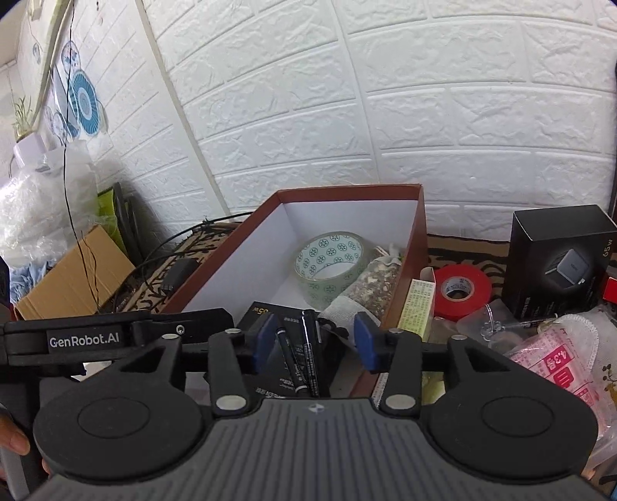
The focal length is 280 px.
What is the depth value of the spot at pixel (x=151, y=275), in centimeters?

51.6 cm

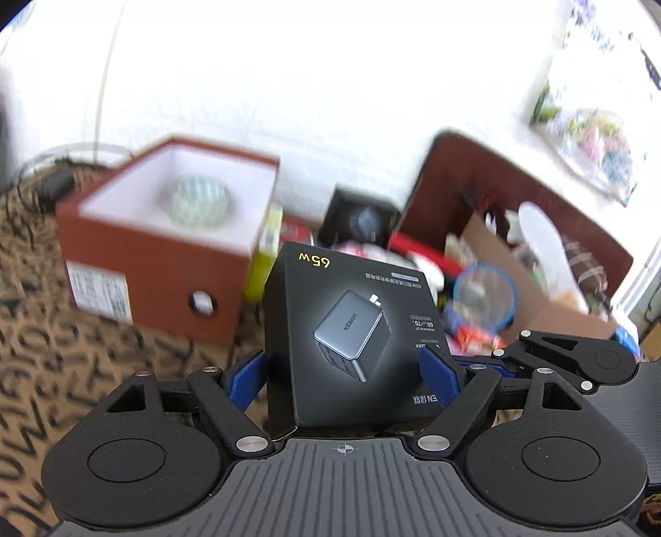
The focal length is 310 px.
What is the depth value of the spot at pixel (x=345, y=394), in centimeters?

12.4 cm

